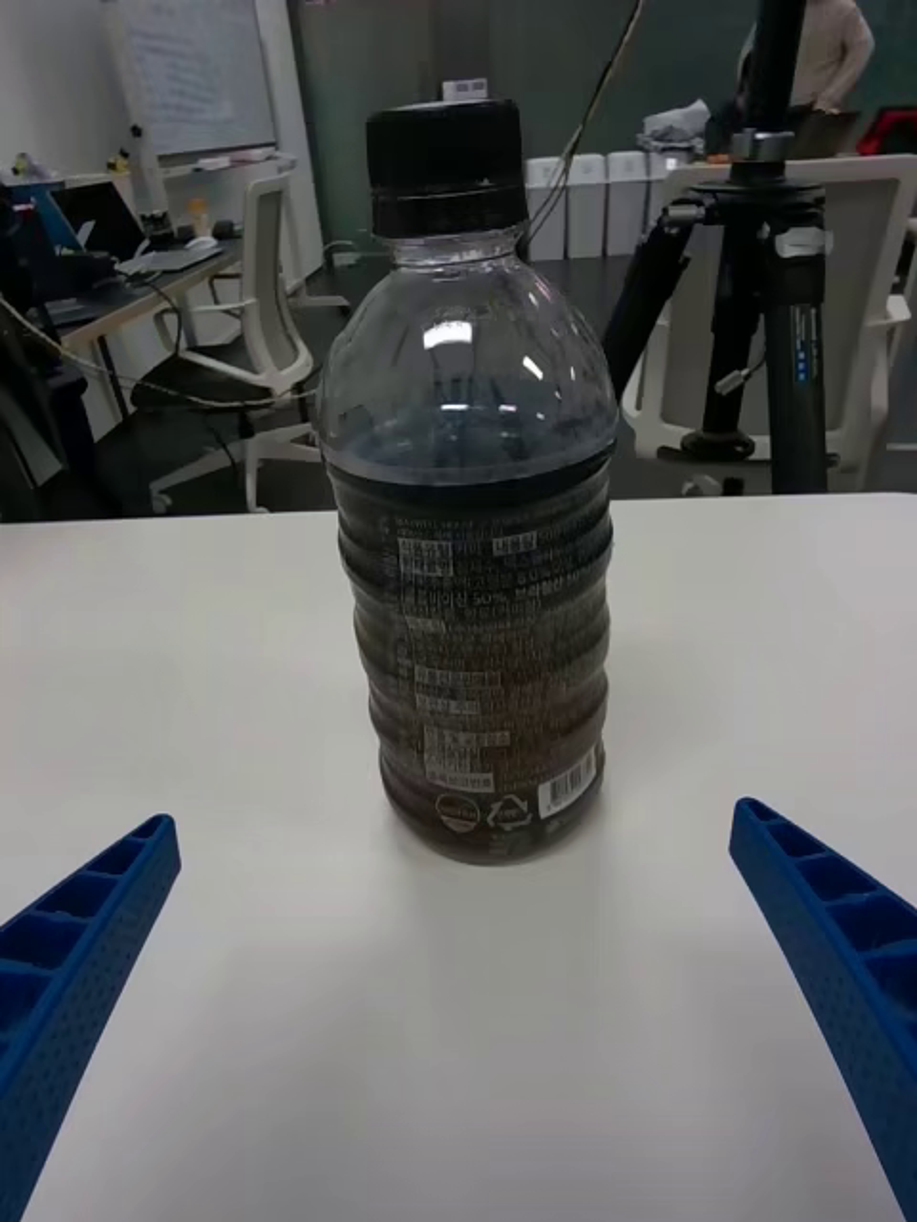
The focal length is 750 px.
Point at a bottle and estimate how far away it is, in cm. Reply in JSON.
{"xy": [467, 443], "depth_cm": 14.5}
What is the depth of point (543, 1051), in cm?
16.9
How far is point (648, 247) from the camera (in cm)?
60.8
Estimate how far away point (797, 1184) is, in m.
0.14
